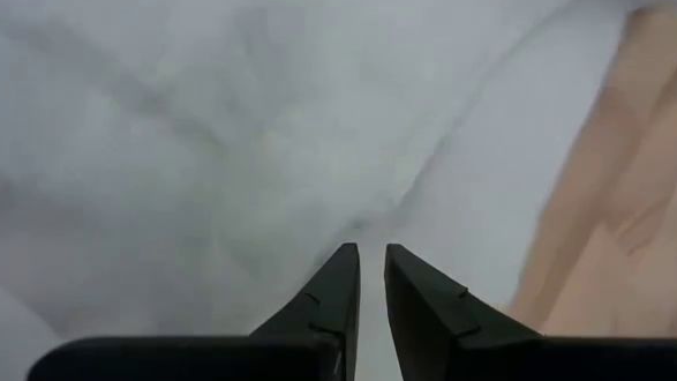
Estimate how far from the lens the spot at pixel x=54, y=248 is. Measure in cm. 10.9 centimetres
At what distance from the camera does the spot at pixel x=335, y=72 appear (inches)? 5.9 inches
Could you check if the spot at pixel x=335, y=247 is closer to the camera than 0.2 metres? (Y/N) Y
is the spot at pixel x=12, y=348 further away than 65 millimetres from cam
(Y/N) Y
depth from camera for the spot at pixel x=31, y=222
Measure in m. 0.107 metres
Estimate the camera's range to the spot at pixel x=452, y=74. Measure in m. 0.175 metres
